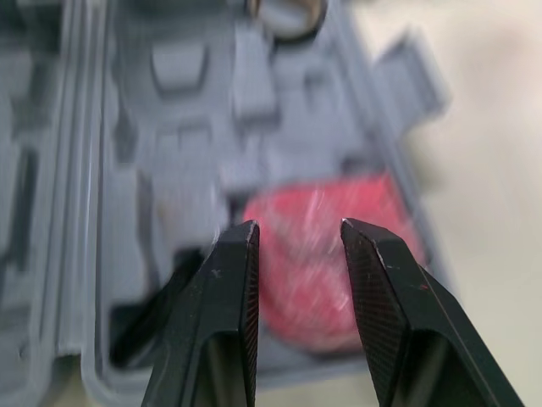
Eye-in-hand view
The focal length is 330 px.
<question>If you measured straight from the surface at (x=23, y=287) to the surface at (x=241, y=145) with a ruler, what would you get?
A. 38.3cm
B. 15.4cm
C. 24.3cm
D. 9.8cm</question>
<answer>D. 9.8cm</answer>
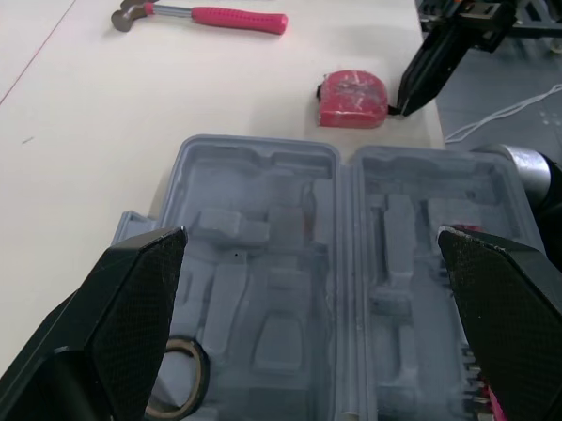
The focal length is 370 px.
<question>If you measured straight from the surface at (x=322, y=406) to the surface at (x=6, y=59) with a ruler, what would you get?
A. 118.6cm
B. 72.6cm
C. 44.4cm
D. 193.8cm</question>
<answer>C. 44.4cm</answer>
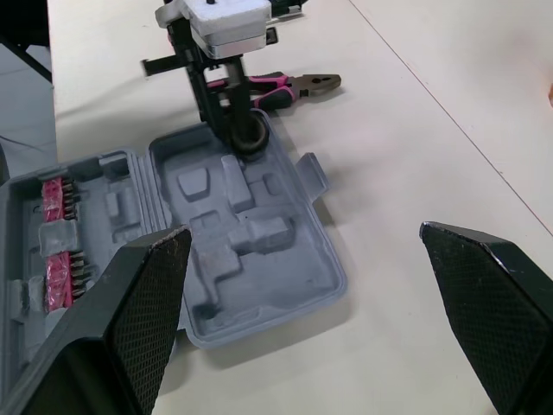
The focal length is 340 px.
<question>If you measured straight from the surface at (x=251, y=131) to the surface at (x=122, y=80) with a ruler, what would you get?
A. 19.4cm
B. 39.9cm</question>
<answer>A. 19.4cm</answer>
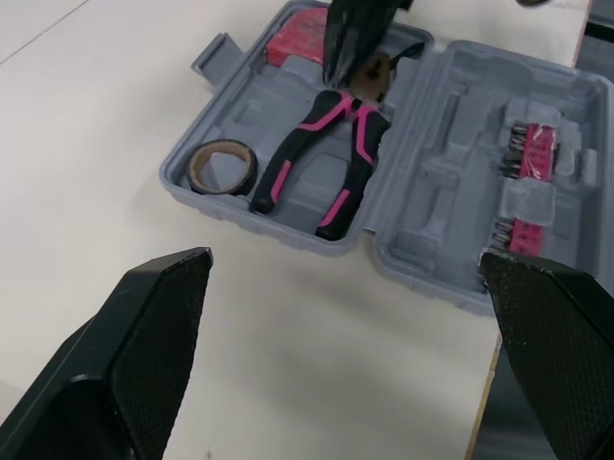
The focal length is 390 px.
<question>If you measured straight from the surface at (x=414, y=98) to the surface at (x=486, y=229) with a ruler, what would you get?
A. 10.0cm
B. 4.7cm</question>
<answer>A. 10.0cm</answer>
